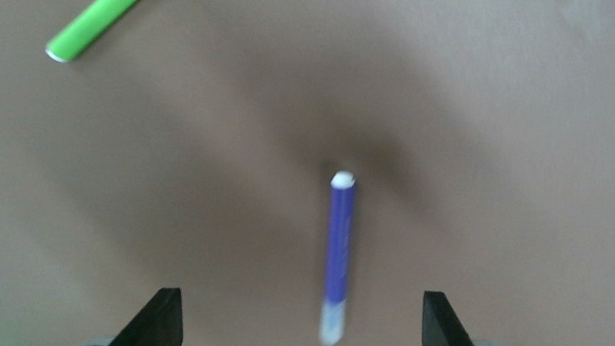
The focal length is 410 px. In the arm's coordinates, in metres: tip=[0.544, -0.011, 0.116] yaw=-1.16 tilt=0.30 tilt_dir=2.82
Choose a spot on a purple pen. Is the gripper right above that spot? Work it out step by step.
Purple pen: pixel (343, 183)
Spot straight below the gripper: (347, 187)
Gap right in the picture ≈ -0.003 m
Gap up in the picture ≈ 0.003 m
Picture right, in the arm's axes = (cos(yaw), sin(yaw)) = (cos(-1.16), sin(-1.16)) = (0.399, -0.917)
Picture up, in the arm's axes = (-sin(yaw), cos(yaw)) = (0.917, 0.399)
Move = gap right × picture right + gap up × picture up = -0.003 × (0.399, -0.917) + 0.003 × (0.917, 0.399) = (0.002, 0.004) m
New position = tip + move = (0.544, -0.011) + (0.002, 0.004) = (0.546, -0.007) m
Length of the move = √(0.002² + 0.004²) = 0.004 m
Lined up (within 0.02 m)? 0.004 < 0.02, so yes
